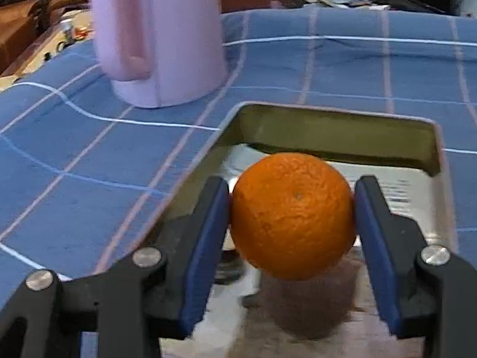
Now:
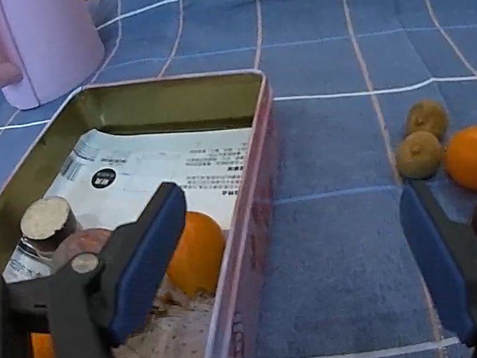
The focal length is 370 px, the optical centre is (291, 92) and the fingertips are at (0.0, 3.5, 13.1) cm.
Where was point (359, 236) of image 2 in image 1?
out of view
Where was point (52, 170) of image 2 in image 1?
[204, 176]
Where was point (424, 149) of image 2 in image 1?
out of view
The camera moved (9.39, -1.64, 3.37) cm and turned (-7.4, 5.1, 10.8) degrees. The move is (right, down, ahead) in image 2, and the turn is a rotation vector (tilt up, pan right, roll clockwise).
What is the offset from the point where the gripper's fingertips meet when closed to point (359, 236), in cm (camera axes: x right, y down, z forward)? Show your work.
Match in image 1: out of view, so can't triangulate
Depth by eye ~ 17.2 cm
Right of the camera ~ 3.4 cm
Down from the camera ~ 7.2 cm
From the fingertips = (right, down, depth) - fingertips = (3.4, 7.2, 17.2) - (0.0, 3.5, 13.1) = (3.4, 3.7, 4.1) cm
Between the fingers? no
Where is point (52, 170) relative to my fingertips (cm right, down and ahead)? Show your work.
Match in image 1: (204, 176)
Lens distortion: too large to triangulate
Depth by eye ~ 20.9 cm
Right of the camera ~ -16.2 cm
Down from the camera ~ 5.3 cm
From the fingertips = (right, down, depth) - fingertips = (-16.2, 5.3, 20.9) - (0.0, 3.5, 13.1) = (-16.2, 1.8, 7.8) cm
Between the fingers? no
